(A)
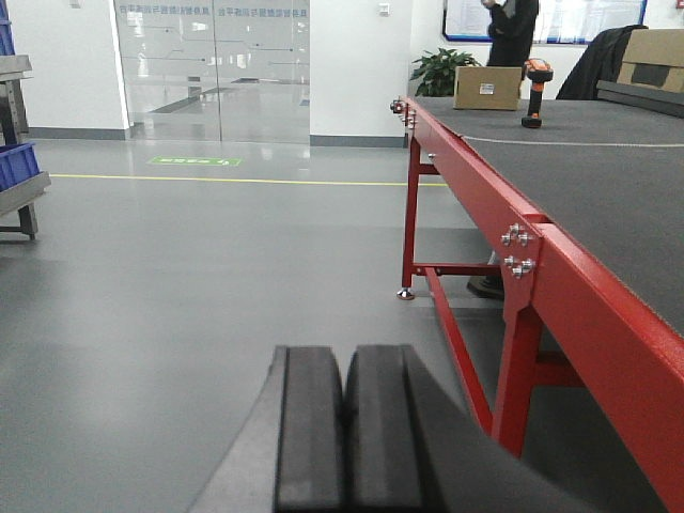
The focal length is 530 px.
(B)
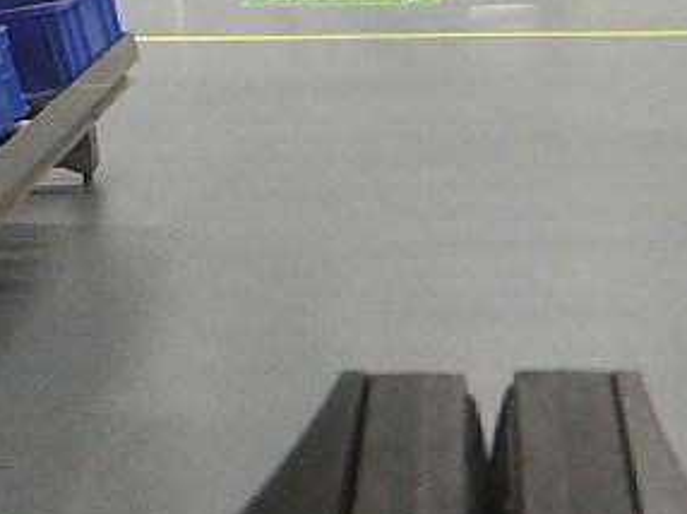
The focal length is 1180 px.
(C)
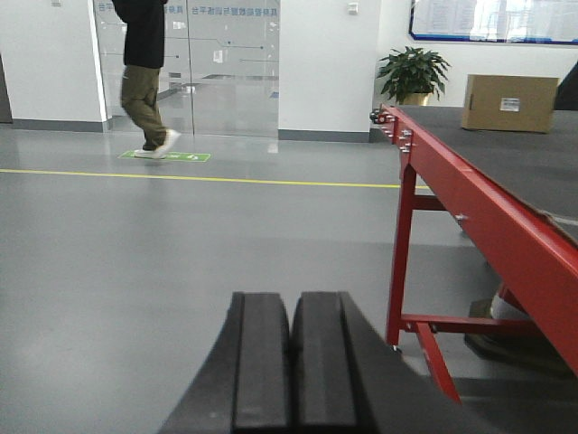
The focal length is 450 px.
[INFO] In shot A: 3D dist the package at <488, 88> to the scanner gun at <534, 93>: 0.4 m
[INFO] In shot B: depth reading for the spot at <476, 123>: 3.1 m
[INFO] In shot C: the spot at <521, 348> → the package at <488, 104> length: 0.8 m
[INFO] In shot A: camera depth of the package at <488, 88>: 1.9 m
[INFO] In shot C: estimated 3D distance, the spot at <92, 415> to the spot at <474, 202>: 1.1 m
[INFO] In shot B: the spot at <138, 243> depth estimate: 2.5 m
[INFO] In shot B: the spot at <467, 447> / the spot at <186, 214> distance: 2.5 m
